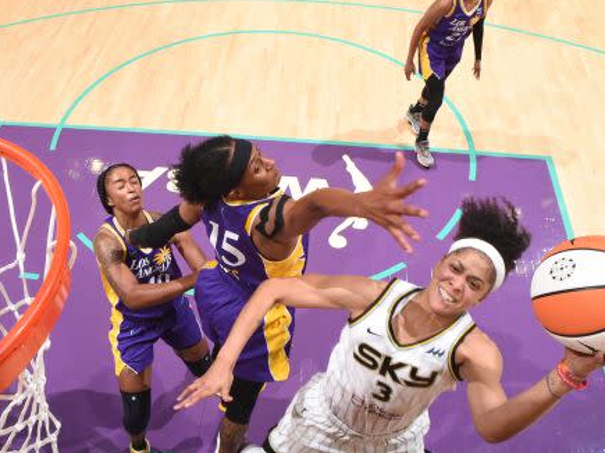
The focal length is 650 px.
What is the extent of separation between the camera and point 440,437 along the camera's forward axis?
3558 millimetres

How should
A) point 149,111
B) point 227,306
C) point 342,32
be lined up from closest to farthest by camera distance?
point 227,306 → point 149,111 → point 342,32

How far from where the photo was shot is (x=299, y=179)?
4.96 meters

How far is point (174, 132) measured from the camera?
17.5 ft

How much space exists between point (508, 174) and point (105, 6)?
462 cm

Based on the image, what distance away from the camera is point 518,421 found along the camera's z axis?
6.91ft

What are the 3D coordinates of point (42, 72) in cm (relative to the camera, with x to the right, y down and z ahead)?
(-252, -150, 598)

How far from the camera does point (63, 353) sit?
3.70m

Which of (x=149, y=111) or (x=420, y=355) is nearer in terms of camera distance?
(x=420, y=355)

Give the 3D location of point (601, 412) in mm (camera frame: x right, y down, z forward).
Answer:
(1552, 988, 3749)

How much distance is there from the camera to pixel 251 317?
2283 millimetres

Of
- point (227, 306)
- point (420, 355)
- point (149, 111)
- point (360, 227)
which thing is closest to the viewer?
point (420, 355)

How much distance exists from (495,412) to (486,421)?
47 mm

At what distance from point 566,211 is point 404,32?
270 centimetres

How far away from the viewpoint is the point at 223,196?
8.23ft

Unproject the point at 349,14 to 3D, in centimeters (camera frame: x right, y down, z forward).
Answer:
(46, -221, 697)

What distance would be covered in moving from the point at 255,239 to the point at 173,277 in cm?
70

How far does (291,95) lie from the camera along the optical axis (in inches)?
230

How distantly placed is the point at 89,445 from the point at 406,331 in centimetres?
193

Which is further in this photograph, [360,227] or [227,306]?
[360,227]

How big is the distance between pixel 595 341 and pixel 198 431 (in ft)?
6.53

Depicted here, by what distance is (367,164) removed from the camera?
17.0 feet

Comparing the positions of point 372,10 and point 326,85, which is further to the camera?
point 372,10
